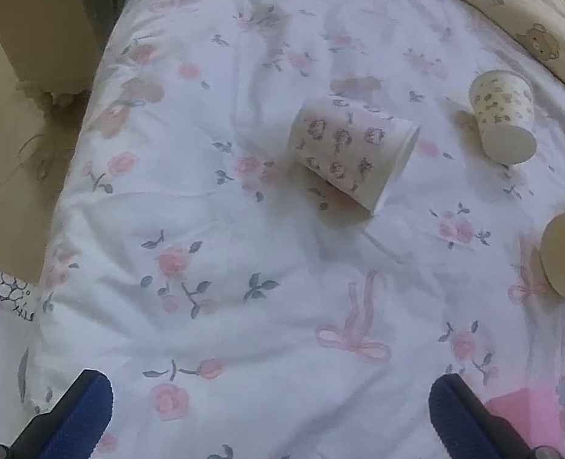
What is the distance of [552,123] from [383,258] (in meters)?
0.33

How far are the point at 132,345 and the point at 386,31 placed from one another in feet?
1.34

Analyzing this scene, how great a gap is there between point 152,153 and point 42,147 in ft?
2.67

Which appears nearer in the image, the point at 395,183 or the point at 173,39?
the point at 395,183

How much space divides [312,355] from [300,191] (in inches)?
4.40

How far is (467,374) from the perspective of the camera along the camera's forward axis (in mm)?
218

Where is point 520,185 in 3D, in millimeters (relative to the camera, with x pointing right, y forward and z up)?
(226, 304, 48)

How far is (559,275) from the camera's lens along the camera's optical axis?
0.829ft

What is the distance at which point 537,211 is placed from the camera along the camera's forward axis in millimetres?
292

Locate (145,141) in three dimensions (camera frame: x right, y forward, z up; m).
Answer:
(-0.094, 0.244, 0.062)

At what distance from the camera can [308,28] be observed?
1.167ft

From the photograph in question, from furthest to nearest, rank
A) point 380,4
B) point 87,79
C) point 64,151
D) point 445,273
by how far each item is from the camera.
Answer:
point 64,151
point 87,79
point 380,4
point 445,273

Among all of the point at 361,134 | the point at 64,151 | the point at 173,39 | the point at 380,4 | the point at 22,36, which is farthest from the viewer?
the point at 64,151

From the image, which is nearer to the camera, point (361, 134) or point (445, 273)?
point (361, 134)

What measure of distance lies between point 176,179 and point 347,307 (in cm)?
13.9

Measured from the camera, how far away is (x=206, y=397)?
0.18m

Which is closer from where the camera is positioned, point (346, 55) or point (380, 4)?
point (346, 55)

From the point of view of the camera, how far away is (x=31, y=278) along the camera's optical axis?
678 millimetres

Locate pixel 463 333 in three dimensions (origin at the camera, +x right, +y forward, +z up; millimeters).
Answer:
(127, 233, -69)

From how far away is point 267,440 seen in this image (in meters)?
0.17

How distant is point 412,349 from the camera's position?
0.22 m

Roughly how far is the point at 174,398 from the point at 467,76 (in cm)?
43.0

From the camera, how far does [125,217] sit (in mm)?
218
